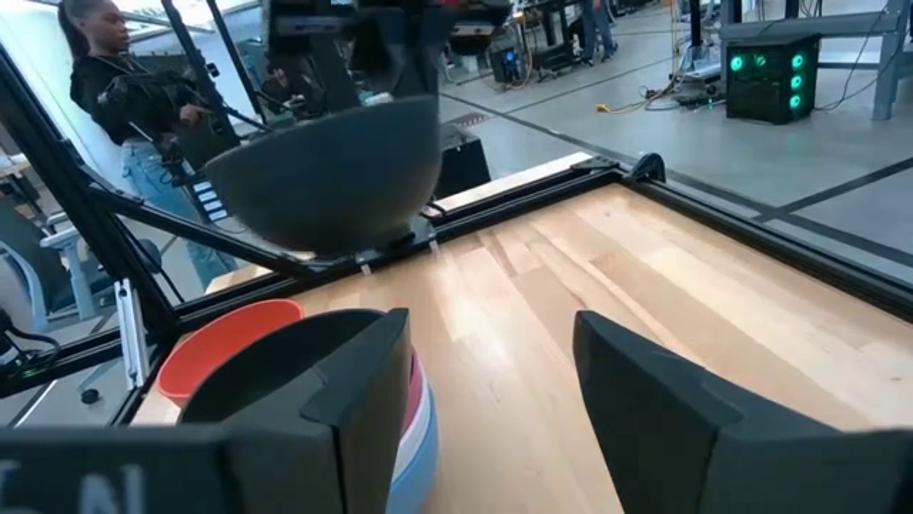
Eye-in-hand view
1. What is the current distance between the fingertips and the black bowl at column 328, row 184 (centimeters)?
about 15.7 centimeters
